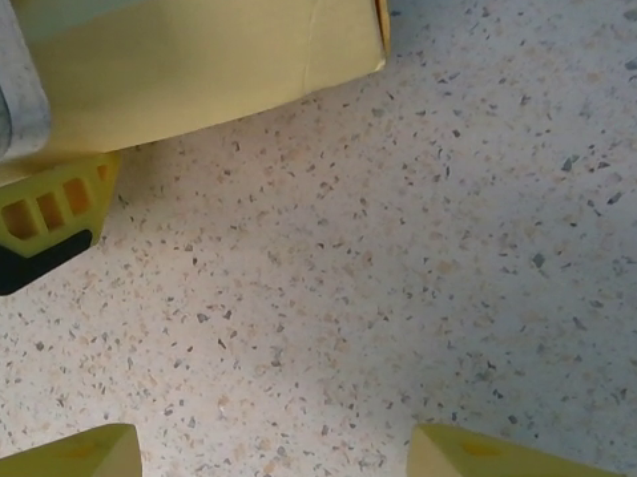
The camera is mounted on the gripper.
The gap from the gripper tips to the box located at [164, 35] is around 108 mm.
